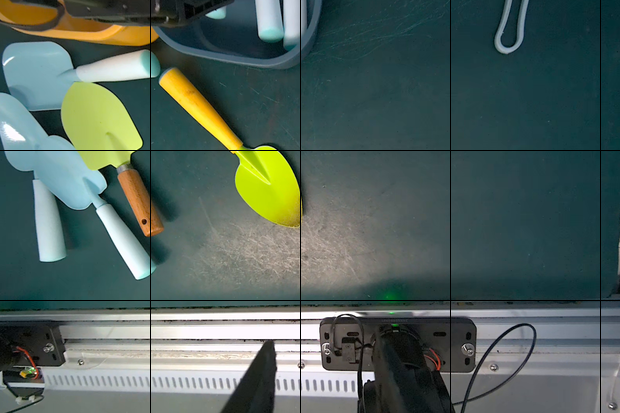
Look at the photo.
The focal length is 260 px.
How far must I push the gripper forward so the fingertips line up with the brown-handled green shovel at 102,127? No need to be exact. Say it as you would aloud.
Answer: two hundred seventy-one millimetres
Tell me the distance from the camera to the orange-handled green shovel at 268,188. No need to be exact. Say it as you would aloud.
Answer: three hundred twenty-five millimetres
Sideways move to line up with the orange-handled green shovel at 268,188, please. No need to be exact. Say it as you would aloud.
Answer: seventy millimetres to the left
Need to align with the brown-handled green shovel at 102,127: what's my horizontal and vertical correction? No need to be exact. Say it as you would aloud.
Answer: two hundred seventy-six millimetres to the left, twenty-eight millimetres up
